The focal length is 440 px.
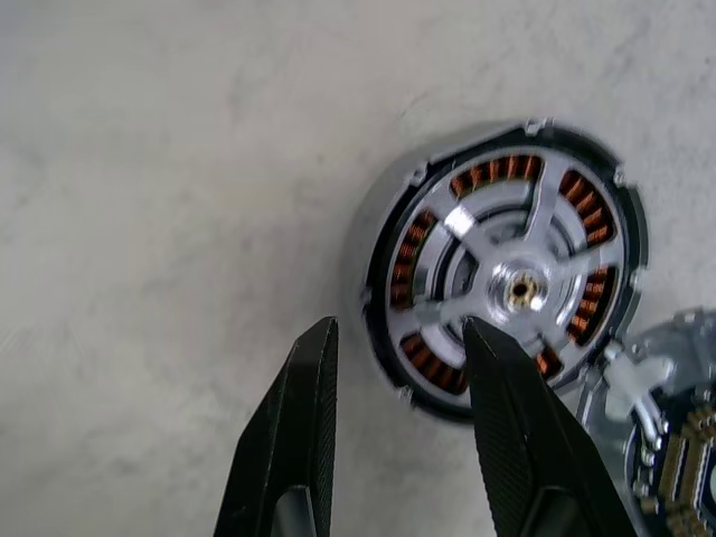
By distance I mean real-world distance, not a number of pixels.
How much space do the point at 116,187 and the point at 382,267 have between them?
75 mm

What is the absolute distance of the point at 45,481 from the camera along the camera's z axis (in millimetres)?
124

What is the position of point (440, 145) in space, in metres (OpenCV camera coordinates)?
(0.027, -0.037, 0.136)

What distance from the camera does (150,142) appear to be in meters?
0.117

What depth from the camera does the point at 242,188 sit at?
4.94 inches

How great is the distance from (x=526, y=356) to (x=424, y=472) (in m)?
0.090

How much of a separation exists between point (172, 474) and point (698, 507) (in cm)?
14.9

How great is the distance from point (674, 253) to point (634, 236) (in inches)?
2.11

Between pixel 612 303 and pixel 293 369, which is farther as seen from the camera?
pixel 612 303

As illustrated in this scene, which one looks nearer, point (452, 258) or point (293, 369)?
point (293, 369)

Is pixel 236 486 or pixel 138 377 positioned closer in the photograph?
pixel 236 486

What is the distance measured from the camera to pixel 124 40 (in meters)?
0.110

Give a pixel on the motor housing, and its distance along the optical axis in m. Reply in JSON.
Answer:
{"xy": [510, 279], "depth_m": 0.126}

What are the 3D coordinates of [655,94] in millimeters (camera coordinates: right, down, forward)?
(108, -62, 158)

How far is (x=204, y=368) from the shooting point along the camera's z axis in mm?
132

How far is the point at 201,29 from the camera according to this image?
11.5 centimetres

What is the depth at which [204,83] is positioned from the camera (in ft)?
0.386

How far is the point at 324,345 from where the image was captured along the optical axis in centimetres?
8.7
